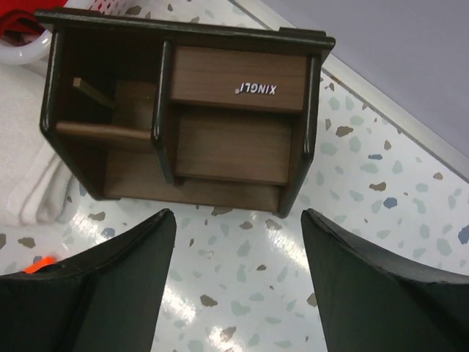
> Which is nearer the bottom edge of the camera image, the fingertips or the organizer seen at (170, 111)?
the fingertips
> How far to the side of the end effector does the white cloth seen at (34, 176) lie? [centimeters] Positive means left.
+20.4
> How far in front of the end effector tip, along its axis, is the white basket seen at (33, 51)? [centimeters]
14.0
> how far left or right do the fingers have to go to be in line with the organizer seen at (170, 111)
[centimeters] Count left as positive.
+4.8
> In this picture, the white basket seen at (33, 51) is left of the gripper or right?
left
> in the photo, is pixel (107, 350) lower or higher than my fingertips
lower
